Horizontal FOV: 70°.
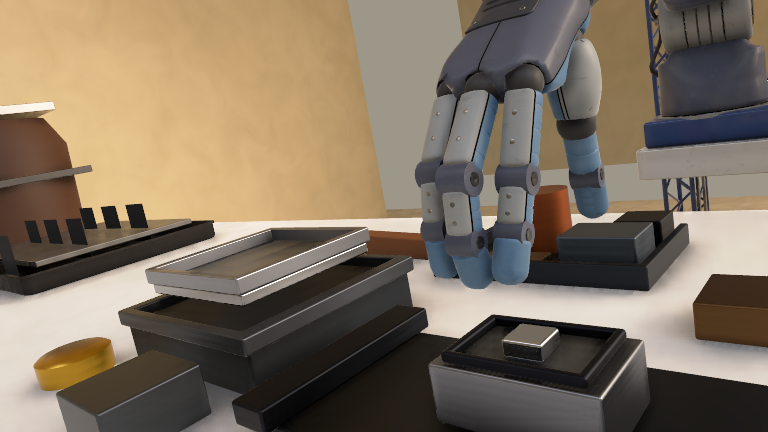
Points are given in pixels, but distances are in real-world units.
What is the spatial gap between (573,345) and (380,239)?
0.452m

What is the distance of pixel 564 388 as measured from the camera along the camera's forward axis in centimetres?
23.8

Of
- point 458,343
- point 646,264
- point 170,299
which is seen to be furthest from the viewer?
point 170,299

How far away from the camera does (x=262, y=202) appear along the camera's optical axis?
5.119 m

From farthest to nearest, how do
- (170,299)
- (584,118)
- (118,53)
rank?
1. (118,53)
2. (170,299)
3. (584,118)

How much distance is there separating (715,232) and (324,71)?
545.9cm

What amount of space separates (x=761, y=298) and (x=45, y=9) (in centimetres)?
456.0

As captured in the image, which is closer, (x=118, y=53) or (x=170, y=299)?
(x=170, y=299)

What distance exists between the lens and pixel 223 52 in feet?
15.892

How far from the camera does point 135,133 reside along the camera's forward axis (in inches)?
167.46

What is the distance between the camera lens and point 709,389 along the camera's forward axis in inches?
11.04

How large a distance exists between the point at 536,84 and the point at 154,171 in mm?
4562

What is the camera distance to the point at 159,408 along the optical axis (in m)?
0.354

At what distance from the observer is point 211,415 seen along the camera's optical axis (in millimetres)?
380

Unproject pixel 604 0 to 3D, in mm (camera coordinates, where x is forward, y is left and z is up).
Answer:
(6752, -2699, 2637)

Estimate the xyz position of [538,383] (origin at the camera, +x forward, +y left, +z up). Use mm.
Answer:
(246, -69, -75)

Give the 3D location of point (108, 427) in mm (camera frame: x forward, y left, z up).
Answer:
(330, 165, -127)

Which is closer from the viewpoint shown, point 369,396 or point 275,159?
point 369,396

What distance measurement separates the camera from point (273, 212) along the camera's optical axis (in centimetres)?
521.0

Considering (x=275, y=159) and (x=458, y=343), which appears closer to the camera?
(x=458, y=343)

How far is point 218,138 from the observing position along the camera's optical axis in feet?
15.715

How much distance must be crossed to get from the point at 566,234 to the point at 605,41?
7.187 m

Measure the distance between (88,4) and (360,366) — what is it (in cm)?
453.4
